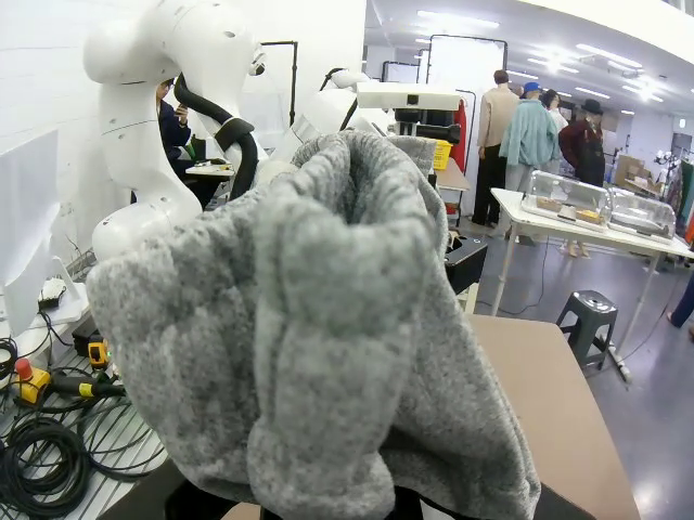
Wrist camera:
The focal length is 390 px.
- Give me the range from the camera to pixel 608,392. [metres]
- 1.78 metres
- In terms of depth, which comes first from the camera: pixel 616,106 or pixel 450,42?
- pixel 450,42
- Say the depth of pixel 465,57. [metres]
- 3.81 metres
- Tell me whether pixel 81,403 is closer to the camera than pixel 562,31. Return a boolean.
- true
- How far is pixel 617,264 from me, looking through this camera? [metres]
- 3.52 metres
